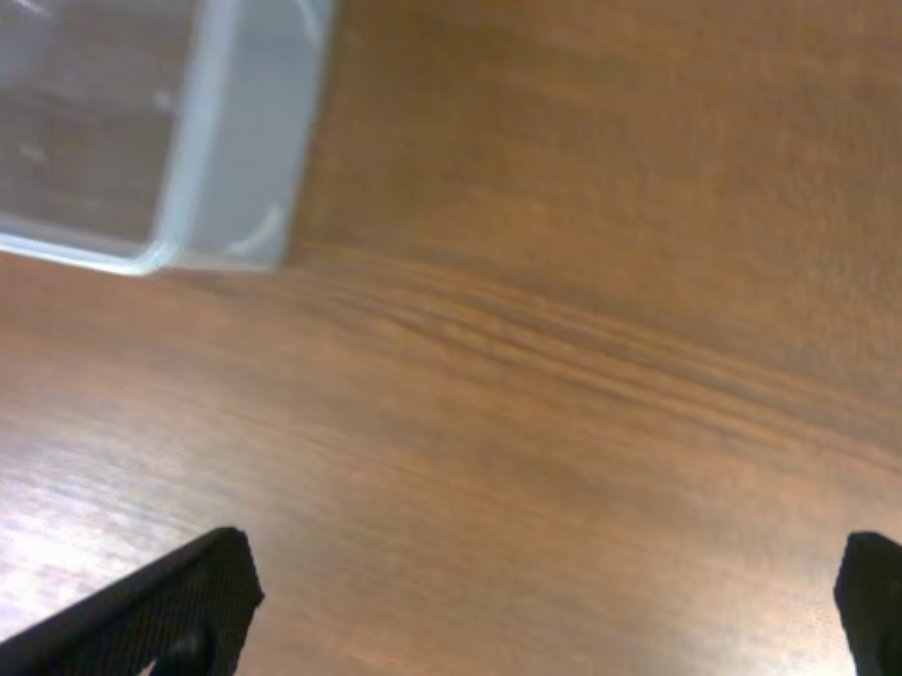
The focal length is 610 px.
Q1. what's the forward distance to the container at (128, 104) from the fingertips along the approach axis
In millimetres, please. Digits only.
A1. 290

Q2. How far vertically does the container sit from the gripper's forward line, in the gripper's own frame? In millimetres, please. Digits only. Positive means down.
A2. -49

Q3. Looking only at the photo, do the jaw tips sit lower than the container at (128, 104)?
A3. yes

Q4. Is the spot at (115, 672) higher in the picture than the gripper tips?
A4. no

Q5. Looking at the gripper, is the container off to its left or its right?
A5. left

